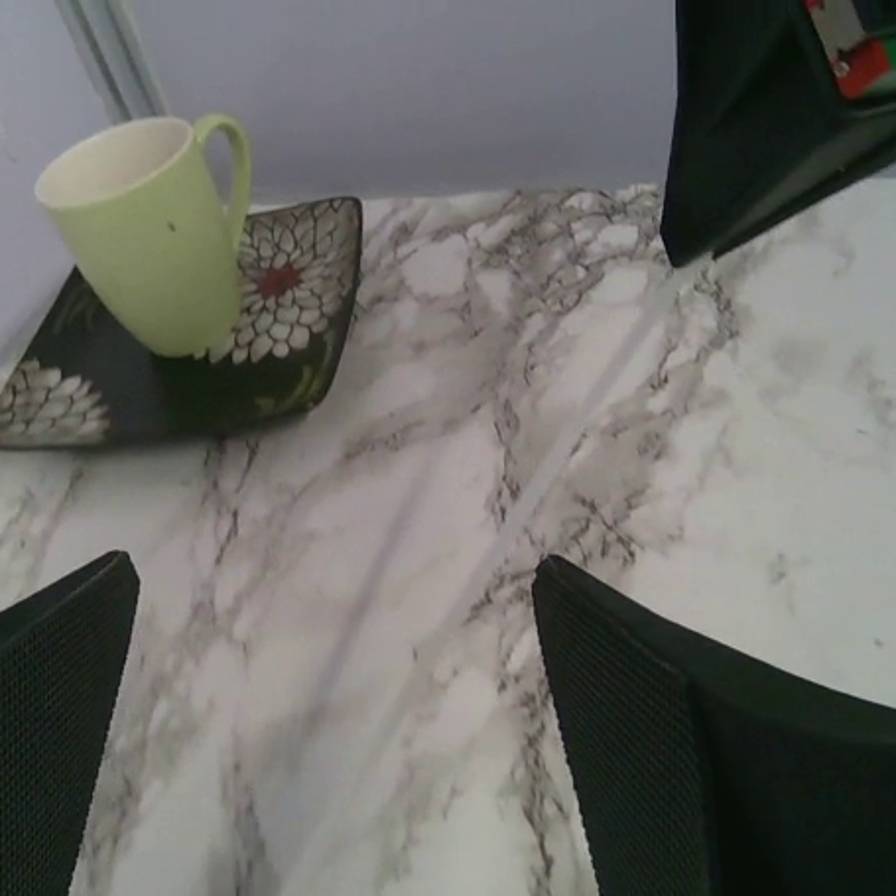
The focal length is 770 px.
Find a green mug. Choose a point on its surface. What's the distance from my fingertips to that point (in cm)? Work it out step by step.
Where the fingertips would meet: at (311, 568), depth ≈ 15.0 cm
Green mug: at (152, 225), depth ≈ 35.9 cm
Ahead = object depth - fingertip depth = 35.9 - 15.0 = 20.9 cm
Right of the fingertips ≈ -8.3 cm
Down from the fingertips ≈ -13.4 cm
Total distance = sqrt(ahead^2 + right^2 + down^2) = sqrt(20.9^2 + (-8.3)^2 + (-13.4)^2) = 26.2 cm
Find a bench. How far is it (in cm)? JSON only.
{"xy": [365, 749], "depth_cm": 26.2}
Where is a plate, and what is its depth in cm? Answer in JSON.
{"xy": [308, 296], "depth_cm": 43.5}
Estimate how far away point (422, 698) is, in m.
0.269
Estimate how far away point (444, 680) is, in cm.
27.1
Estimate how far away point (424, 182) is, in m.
0.578
